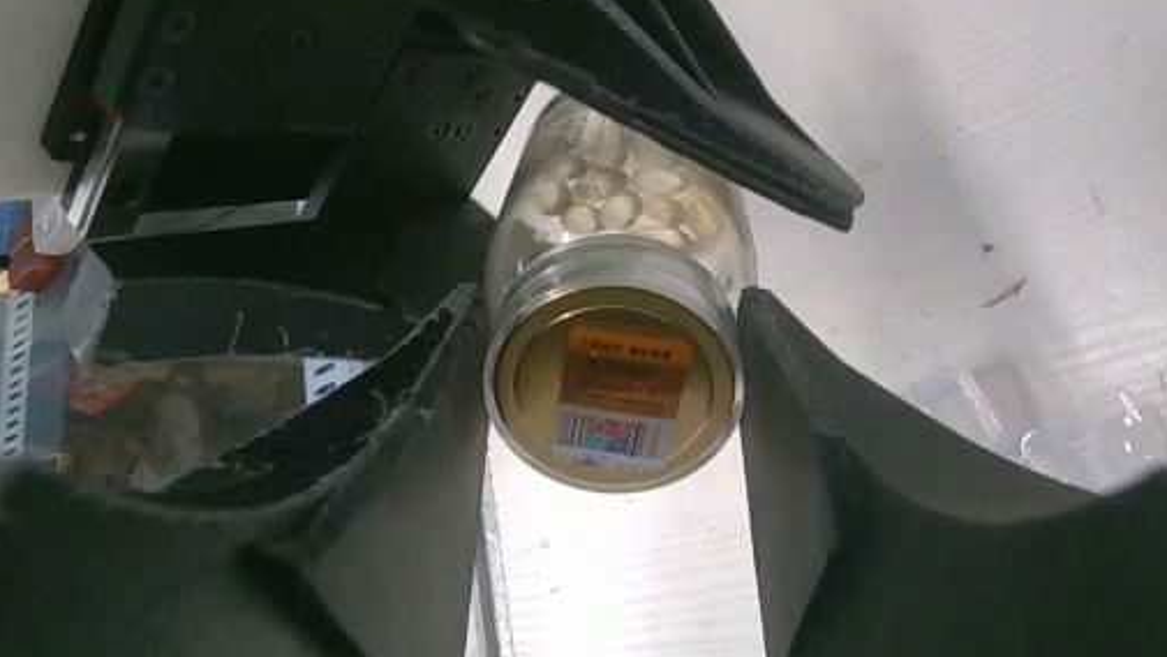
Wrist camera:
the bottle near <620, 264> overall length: 6 cm
